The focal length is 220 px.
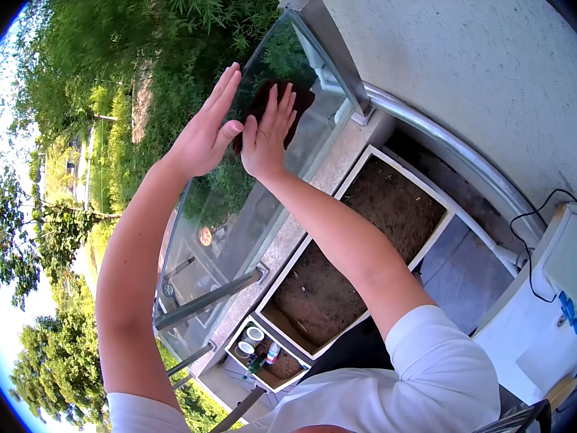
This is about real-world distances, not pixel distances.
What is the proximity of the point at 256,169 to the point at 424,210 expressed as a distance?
76.2cm

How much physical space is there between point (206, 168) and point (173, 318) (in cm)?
54.6

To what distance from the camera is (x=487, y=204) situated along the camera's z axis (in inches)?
34.55

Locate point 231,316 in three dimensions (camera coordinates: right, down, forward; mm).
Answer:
(-342, 597, 1202)

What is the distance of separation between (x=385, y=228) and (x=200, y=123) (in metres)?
0.844

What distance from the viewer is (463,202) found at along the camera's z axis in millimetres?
951

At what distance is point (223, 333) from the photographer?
4.259ft

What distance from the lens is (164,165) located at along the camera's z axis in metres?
0.263

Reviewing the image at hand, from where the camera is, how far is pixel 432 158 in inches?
39.70

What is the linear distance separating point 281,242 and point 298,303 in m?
0.427

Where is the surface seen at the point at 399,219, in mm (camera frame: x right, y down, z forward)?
(479, 13, 869)

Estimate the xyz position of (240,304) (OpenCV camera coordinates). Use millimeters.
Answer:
(-270, 489, 1148)

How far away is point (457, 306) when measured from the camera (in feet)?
3.153

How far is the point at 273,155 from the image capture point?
14.76 inches

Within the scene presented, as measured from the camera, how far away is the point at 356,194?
955mm

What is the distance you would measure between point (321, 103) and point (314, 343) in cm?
150.4

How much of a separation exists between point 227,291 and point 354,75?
87.4 centimetres

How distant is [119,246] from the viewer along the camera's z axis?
8.56 inches
